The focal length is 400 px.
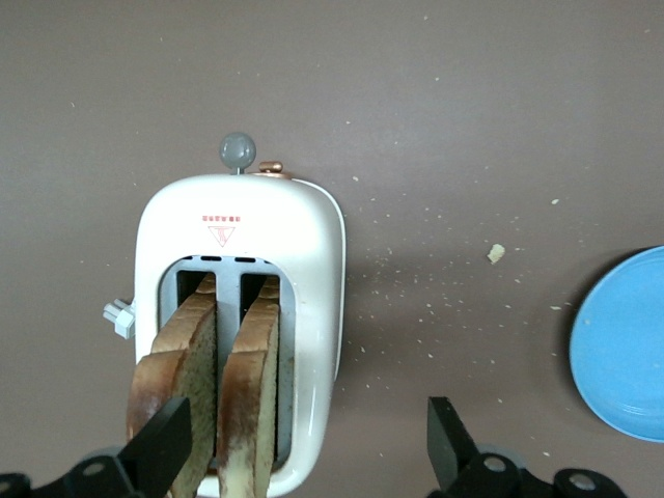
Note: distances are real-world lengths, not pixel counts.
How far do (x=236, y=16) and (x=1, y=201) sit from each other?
0.31m

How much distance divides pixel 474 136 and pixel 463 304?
0.545ft

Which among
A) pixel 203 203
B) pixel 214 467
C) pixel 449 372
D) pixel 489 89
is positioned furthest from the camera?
pixel 449 372

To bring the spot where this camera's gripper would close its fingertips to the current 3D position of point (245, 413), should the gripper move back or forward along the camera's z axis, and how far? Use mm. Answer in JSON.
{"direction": "forward", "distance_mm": 21}

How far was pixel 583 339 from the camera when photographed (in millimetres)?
397

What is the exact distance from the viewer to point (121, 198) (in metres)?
0.41

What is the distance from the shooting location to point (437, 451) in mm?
135

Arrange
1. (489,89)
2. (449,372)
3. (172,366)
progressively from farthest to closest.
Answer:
(449,372) > (489,89) > (172,366)

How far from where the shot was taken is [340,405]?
42.9cm

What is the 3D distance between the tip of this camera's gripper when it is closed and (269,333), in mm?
66

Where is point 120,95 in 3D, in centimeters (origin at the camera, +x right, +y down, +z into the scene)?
(-21.3, -15.6, 39.5)

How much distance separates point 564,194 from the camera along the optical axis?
0.39 metres

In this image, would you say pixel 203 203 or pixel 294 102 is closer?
pixel 203 203

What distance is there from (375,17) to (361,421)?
1.335ft

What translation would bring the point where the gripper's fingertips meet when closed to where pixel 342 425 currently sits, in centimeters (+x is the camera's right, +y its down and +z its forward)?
(1.8, 12.4, 26.8)

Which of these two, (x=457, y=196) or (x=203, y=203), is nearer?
(x=203, y=203)

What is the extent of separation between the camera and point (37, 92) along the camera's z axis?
398mm

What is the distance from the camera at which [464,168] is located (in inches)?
15.35

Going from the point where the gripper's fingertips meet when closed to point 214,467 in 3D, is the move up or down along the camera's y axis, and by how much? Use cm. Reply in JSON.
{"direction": "down", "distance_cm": 8.3}

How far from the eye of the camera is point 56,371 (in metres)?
0.44

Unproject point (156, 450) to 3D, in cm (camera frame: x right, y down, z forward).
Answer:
(-5.4, 6.0, 12.1)

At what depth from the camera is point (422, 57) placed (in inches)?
14.89

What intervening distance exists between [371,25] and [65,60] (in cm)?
30.2

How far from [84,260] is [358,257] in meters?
0.29

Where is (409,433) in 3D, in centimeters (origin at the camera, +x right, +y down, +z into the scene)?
(7.9, 19.3, 43.0)

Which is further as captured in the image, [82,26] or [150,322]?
[82,26]

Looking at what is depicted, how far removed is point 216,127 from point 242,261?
0.20m
